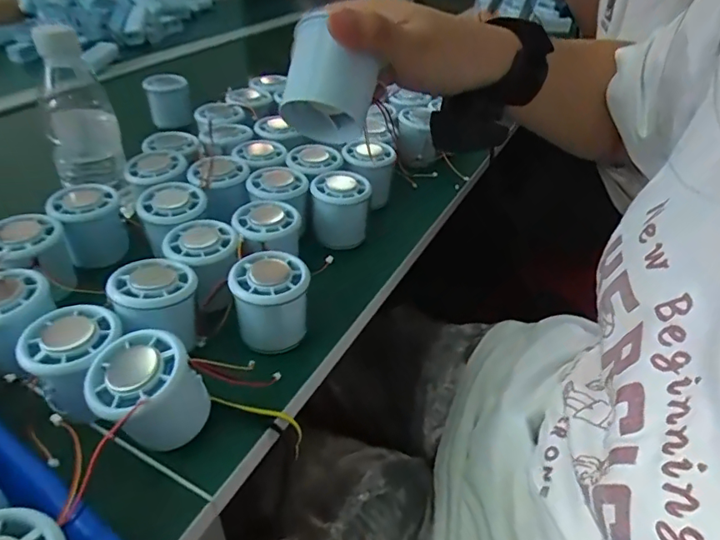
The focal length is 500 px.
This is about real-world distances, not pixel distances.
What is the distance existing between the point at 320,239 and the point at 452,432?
0.747 ft

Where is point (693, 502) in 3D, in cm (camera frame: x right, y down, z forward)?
(13.1, 9.1, 19.8)

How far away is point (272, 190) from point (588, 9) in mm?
735

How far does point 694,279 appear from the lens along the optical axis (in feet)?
0.785

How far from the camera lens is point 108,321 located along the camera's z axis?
12.74 inches

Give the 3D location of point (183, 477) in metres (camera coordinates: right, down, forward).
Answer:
(-0.105, 0.124, 0.300)

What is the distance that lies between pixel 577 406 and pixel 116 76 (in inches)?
36.00

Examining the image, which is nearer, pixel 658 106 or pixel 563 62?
pixel 658 106

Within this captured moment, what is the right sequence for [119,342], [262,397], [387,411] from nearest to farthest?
[119,342], [262,397], [387,411]

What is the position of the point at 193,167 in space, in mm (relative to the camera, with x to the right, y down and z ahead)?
(-159, -98, 481)

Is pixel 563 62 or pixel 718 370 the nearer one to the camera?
pixel 718 370

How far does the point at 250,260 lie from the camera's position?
0.371 meters

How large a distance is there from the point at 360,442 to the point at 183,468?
28.2 cm

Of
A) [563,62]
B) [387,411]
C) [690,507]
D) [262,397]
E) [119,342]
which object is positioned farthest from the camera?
[387,411]

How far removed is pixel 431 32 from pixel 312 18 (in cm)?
6.9

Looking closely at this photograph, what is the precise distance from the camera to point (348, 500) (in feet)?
1.525

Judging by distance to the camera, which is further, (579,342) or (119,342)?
(579,342)

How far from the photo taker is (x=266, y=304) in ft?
1.120

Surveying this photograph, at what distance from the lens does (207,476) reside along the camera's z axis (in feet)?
0.992

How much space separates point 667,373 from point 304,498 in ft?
1.131

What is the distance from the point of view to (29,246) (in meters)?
0.379

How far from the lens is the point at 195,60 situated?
1053 mm

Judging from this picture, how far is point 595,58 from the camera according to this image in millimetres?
392
